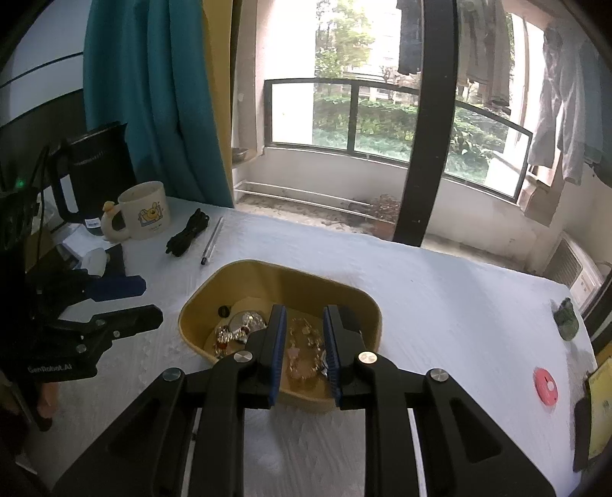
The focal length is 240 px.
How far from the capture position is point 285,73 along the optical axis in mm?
1489

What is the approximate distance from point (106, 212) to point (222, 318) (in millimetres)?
291

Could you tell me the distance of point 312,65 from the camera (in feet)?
4.56

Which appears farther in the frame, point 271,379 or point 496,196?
point 496,196

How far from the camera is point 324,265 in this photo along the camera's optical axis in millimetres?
320

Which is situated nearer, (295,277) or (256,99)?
(295,277)

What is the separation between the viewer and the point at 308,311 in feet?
0.80

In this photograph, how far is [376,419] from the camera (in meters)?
0.05

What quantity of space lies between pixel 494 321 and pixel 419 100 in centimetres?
37.8

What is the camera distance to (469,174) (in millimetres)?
1432

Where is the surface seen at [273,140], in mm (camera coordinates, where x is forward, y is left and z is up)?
(1885, 271, 991)

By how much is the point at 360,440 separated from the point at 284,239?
29.8 cm

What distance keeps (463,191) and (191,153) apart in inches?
68.69

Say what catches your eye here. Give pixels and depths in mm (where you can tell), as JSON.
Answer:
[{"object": "jewelry", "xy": [302, 344], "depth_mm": 215}, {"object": "red disc", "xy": [545, 385]}]

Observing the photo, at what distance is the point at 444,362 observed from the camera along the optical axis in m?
0.19

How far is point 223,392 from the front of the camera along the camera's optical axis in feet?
0.20

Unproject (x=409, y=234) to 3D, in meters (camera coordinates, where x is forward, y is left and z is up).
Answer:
(0.458, -0.218, 0.040)

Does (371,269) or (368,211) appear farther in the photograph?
(368,211)
